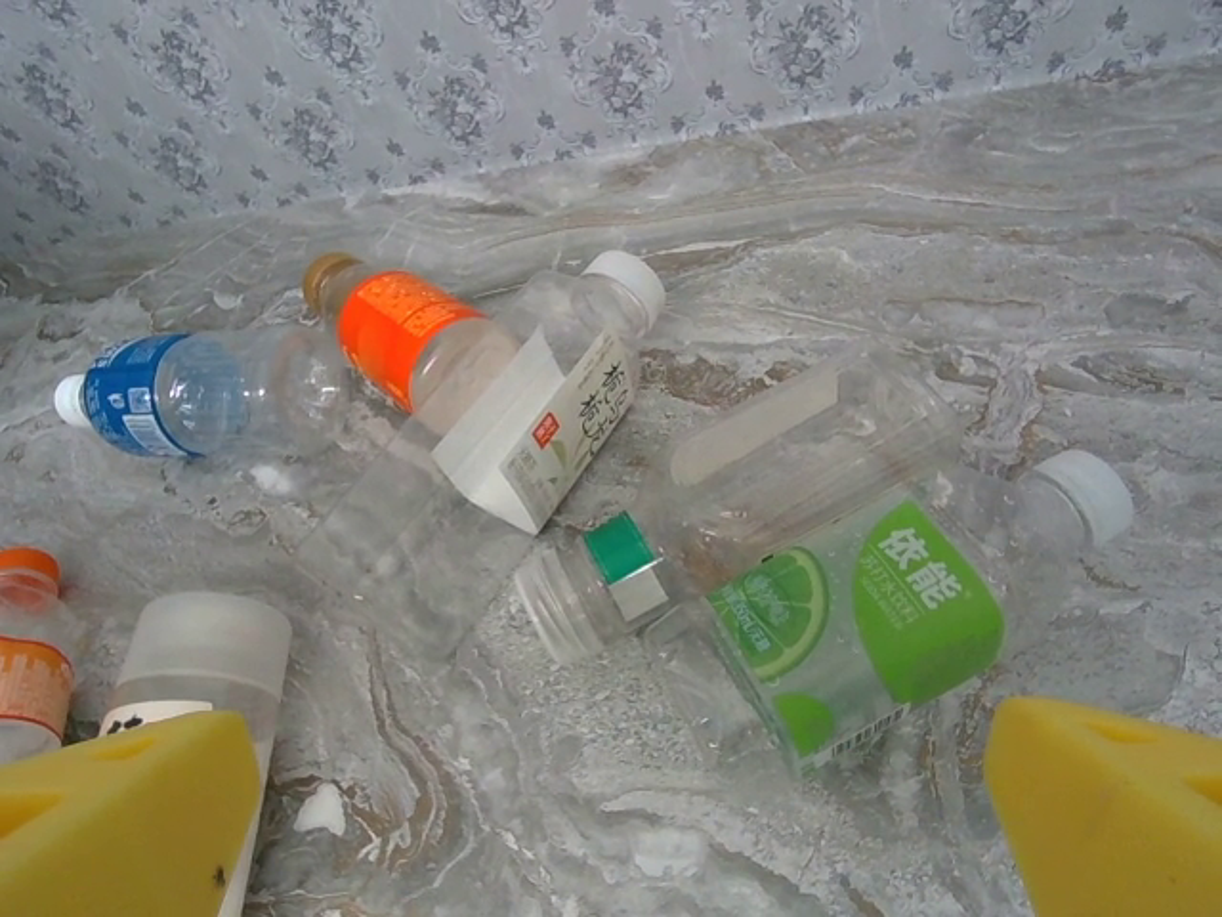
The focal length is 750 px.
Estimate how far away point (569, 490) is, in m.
0.340
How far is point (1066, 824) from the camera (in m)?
0.079
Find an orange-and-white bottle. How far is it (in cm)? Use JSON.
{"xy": [35, 625], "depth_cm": 32.5}
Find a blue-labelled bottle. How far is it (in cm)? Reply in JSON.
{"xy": [256, 390], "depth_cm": 34.7}
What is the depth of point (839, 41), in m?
0.449
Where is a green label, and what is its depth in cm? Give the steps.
Location: (930, 625)
Edge pixels: (871, 532), (964, 681)
Size in pixels = √((964 − 871)² + (681 − 532)²) = 176 px
Real size ≈ 5.2 cm
Distance = focal length × real size ÷ size in pixels = 750 × 5.2 ÷ 176 = 22.2 cm
